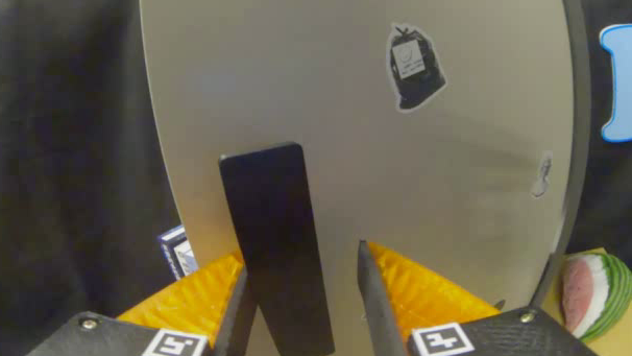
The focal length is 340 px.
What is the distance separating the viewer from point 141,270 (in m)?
0.814

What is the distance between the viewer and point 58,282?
0.614 meters

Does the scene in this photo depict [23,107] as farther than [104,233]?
No

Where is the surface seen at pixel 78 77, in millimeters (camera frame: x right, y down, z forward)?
(-542, -230, 609)

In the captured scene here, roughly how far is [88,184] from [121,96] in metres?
0.259

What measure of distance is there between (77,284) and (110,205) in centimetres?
26.0

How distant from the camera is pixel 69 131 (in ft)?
2.015

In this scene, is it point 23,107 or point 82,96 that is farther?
point 82,96

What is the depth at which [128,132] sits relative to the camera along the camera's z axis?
0.753 metres

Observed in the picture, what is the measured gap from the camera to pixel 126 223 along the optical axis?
772 mm

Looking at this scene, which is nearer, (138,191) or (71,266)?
(71,266)

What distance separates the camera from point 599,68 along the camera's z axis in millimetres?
532

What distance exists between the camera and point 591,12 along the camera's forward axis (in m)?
0.482

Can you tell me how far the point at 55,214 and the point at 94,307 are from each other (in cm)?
30.1

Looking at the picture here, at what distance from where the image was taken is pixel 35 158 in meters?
0.557

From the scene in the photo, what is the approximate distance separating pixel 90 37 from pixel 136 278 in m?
0.710

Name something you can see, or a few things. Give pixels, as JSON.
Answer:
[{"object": "black handle", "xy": [276, 252]}, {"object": "cabinet door", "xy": [323, 38]}]

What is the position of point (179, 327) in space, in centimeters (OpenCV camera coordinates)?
(-4.1, 5.6, 9.3)
